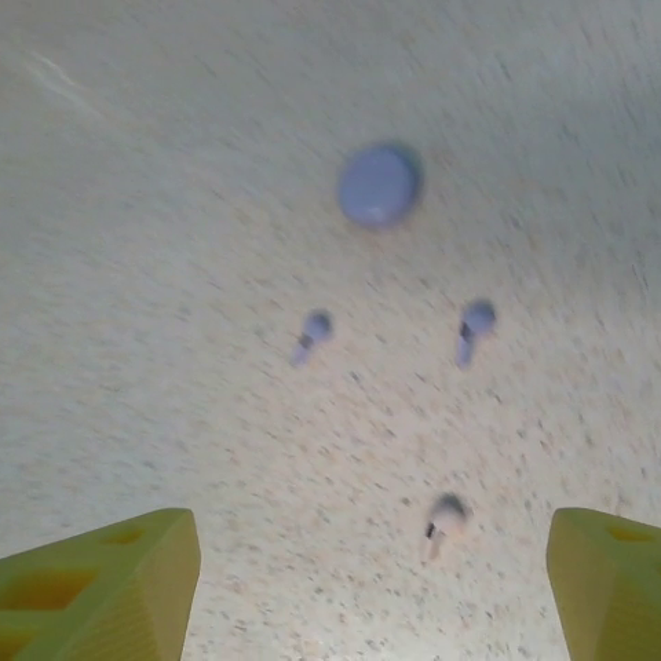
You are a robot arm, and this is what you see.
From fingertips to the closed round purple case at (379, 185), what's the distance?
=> 24.8 cm
